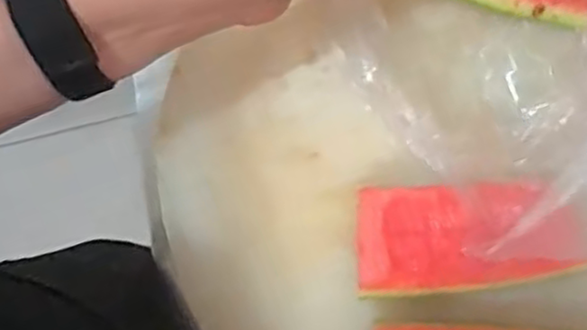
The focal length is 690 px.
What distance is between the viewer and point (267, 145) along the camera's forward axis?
16.98 inches

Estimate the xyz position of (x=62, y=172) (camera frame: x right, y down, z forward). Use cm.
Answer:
(-18.6, 0.4, 59.5)

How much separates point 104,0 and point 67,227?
322 mm

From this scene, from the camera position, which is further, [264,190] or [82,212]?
[82,212]

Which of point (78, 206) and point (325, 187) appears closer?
point (325, 187)

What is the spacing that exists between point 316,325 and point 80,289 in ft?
0.490

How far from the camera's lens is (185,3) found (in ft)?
1.079

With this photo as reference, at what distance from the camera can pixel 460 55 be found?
418mm

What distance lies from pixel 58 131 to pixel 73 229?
8.3 centimetres

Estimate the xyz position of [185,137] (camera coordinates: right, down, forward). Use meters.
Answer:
(-0.066, -0.018, 0.442)

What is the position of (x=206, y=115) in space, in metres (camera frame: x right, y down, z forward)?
(-0.053, -0.032, 0.442)

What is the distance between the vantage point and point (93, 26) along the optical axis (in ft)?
1.077

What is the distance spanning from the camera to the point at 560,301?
37.9 cm

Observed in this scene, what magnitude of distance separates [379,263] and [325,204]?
5.5 cm

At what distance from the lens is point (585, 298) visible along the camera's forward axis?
0.374 meters

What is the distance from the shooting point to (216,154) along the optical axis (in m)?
0.435

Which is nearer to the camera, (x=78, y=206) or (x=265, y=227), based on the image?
(x=265, y=227)

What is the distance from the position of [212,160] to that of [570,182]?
222mm

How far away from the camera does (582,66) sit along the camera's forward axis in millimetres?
402

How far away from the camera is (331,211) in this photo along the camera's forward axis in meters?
0.412

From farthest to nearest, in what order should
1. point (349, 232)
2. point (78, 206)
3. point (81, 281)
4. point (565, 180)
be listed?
point (78, 206), point (81, 281), point (349, 232), point (565, 180)

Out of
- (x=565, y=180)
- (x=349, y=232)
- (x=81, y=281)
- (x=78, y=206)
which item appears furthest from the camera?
(x=78, y=206)

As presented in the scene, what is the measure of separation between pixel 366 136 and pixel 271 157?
0.060 m
